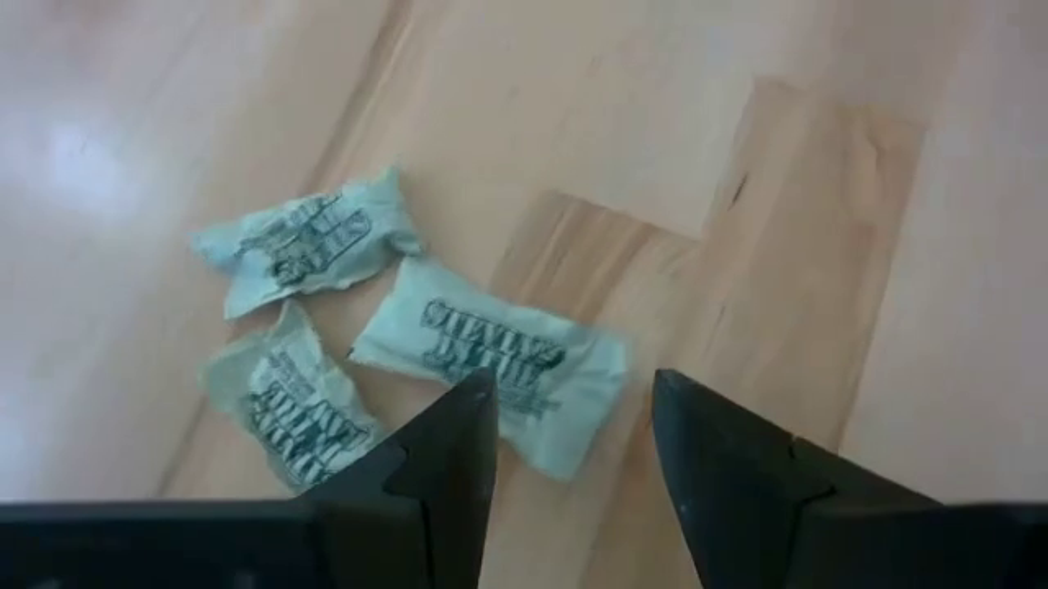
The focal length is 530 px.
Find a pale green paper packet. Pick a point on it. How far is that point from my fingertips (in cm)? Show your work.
Where the fingertips would meet: at (577, 391), depth ≈ 11.0 cm
Pale green paper packet: at (442, 332), depth ≈ 12.5 cm
Ahead = object depth - fingertip depth = 12.5 - 11.0 = 1.5 cm
Right of the fingertips ≈ -3.0 cm
Down from the fingertips ≈ -1.1 cm
Total distance = √(ahead² + right² + down²) = √(1.5² + (-3.0)² + (-1.1)²) = 3.5 cm
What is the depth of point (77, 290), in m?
0.14
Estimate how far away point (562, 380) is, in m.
0.12
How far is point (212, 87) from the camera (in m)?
0.15
